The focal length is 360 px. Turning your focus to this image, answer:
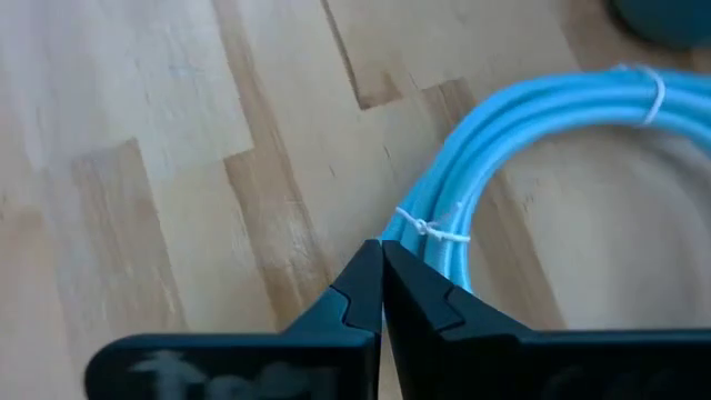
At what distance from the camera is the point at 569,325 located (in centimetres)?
12.2

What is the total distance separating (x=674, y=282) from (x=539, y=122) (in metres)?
0.073

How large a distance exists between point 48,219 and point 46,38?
7.5 centimetres

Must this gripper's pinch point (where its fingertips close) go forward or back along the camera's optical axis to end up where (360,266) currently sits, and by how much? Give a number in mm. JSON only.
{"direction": "back", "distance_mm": 22}

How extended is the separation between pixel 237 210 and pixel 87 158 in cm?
6.4

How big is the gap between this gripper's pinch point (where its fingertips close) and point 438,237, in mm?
19

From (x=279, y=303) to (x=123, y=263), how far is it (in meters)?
0.060

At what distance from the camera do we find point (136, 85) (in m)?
0.141

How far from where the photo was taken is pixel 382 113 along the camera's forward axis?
0.135 meters

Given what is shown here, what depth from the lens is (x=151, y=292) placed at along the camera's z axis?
0.129 m

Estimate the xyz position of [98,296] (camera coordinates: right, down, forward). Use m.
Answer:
(-0.093, 0.036, 0.130)

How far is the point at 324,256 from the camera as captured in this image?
0.422 feet

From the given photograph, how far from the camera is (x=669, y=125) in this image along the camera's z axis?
0.121 m

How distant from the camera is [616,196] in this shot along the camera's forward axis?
12.8cm

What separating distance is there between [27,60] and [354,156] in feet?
0.458

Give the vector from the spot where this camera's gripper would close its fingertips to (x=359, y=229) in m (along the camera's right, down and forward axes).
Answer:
(-0.009, -0.007, 0.020)

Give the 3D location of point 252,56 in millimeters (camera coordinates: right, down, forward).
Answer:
(-39, -55, 140)

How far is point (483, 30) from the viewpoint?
138 millimetres

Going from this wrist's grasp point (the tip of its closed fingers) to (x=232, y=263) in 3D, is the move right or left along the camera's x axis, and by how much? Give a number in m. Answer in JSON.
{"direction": "left", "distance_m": 0.054}

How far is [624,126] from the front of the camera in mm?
131

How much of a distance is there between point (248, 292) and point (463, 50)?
4.74 inches

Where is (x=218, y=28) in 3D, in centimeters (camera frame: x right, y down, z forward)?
(-5.3, -6.7, 14.1)
